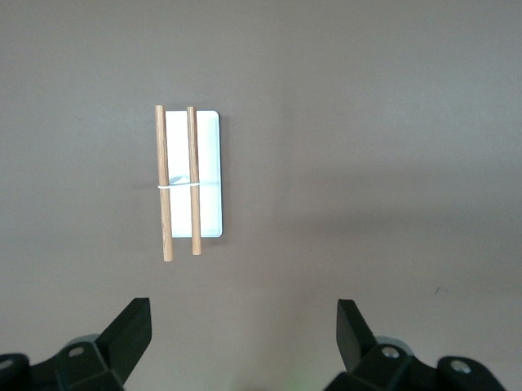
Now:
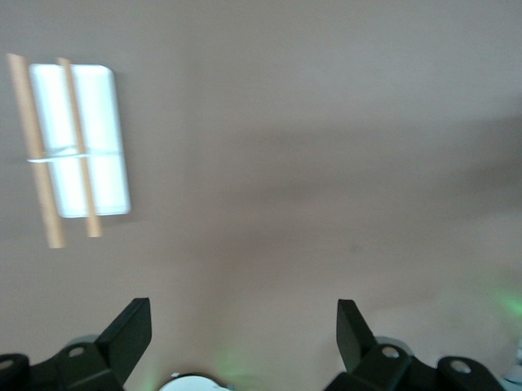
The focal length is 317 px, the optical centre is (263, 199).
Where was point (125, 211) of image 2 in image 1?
[218, 235]
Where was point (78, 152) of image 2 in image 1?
[193, 181]
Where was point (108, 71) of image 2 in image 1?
[217, 115]
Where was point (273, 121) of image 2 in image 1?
[359, 159]
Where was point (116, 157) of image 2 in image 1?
[216, 187]
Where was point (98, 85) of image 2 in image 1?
[209, 126]
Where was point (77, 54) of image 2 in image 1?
[195, 103]
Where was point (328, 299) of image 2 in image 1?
[409, 342]
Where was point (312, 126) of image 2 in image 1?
[397, 164]
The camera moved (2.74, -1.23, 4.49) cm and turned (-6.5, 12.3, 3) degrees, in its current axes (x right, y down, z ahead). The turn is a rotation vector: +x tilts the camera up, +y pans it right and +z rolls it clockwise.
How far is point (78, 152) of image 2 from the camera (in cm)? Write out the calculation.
Same point in image 1: (193, 181)
Lens distortion: small
Corrected for the turn = (193, 181) rotated by (6.5, -12.3, -3) degrees = (113, 148)
Shift in x = 113 - 78 = 35 px
Pixels from centre = 113 - 263 = -150 px
Depth = (focal length × move right - pixels from centre × move ahead) / shift = (317 × 2.74 - (-150) × 4.49) / 35 = (868.58 - (-673.5)) / 35 = 1542.08 / 35 = 44.1 cm
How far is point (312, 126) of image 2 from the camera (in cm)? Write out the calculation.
Same point in image 1: (397, 164)
Lens distortion: small
Corrected for the turn = (397, 164) rotated by (6.5, -12.3, -3) degrees = (321, 125)
Shift in x = 321 - 312 = 9 px, too small to triangulate
Depth ≈ 59.4 cm
